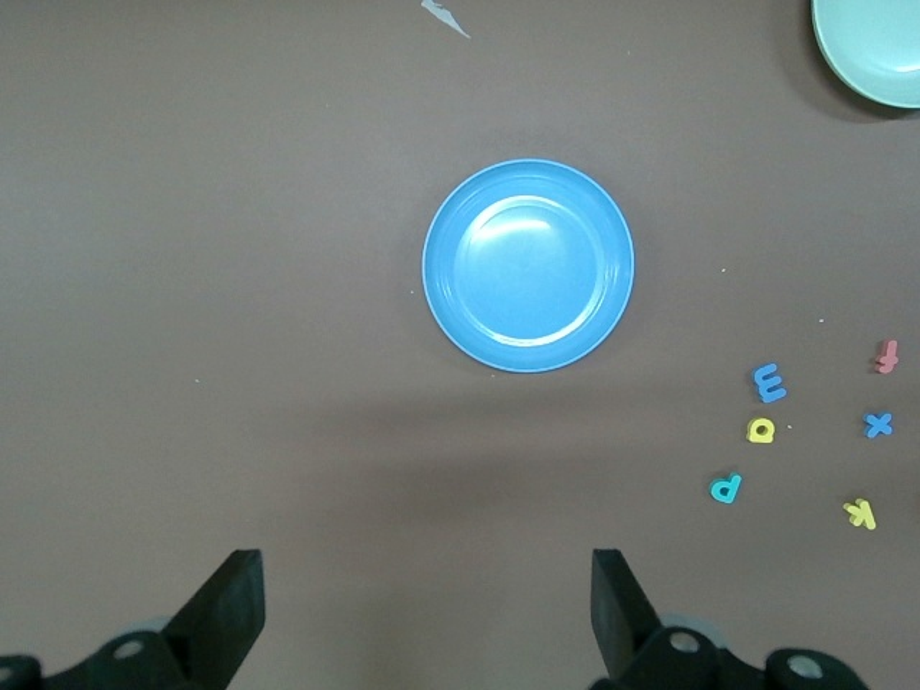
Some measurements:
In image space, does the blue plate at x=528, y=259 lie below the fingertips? No.
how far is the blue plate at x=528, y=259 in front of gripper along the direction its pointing About 38.3 centimetres.
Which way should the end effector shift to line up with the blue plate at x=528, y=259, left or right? Going by the photo, right.
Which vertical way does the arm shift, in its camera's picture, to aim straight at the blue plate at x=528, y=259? The gripper should go up.
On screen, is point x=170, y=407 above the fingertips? Yes.
